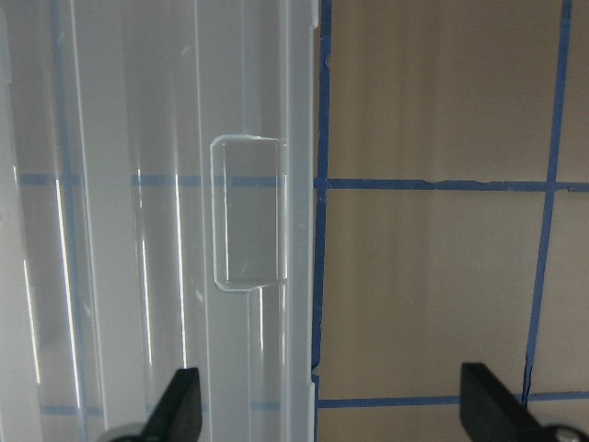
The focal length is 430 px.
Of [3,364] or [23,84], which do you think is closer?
[23,84]

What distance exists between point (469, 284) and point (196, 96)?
337 mm

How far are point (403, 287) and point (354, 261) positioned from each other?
0.199 ft

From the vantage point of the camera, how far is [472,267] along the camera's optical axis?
452 millimetres

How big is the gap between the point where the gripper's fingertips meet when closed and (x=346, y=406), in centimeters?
34.5

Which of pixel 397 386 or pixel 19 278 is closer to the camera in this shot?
pixel 19 278

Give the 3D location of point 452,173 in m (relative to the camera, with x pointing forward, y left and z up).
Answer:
(0.432, -0.157, 0.048)

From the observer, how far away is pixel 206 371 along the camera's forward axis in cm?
45.0

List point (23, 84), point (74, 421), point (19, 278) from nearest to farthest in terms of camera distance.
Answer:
1. point (23, 84)
2. point (19, 278)
3. point (74, 421)

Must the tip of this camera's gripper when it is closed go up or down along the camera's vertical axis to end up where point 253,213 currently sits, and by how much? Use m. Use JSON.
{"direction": "up", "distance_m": 0.065}

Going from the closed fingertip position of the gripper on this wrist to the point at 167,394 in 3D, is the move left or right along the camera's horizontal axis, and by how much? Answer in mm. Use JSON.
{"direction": "left", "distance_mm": 50}

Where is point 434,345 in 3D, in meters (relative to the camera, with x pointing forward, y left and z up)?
(0.466, -0.151, -0.136)

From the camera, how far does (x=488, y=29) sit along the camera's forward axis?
408mm

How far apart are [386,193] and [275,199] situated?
11.1 cm

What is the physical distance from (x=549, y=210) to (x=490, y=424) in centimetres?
39.3

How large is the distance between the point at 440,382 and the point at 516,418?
399 mm

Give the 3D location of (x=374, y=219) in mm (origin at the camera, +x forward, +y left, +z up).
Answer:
(434, -79, 1)

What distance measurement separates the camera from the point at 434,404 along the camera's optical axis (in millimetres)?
479

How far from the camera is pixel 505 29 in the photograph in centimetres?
40.9

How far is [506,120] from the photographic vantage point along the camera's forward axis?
0.426 m

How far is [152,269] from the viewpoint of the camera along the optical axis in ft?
1.394

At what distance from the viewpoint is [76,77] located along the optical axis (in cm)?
38.7

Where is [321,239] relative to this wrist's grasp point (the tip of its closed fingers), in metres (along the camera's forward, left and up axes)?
(0.274, -0.014, 0.039)

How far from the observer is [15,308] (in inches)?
16.50

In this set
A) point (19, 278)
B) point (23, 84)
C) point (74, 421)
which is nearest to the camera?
point (23, 84)

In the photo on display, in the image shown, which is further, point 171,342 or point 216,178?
point 171,342

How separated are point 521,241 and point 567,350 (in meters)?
0.145
